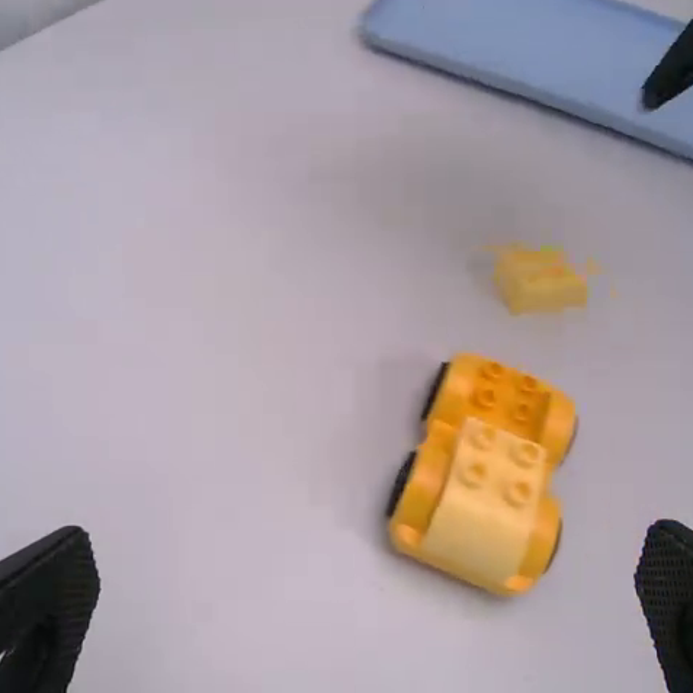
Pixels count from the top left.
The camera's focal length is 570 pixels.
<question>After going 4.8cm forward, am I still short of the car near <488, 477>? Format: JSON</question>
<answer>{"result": true}</answer>
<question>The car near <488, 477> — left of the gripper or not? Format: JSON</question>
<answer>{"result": false}</answer>
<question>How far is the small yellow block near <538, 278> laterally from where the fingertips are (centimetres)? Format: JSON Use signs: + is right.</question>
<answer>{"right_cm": 8.9}</answer>
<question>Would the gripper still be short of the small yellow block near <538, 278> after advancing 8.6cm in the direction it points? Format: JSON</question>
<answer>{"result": true}</answer>
